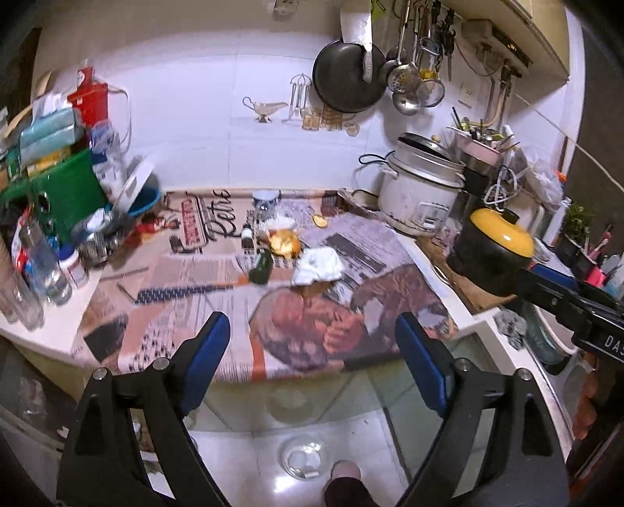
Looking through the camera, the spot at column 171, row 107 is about 0.509 metres away.
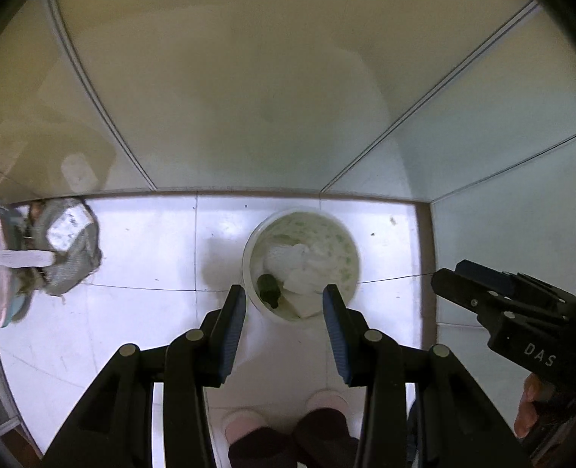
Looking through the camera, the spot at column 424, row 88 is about 0.186 metres away.
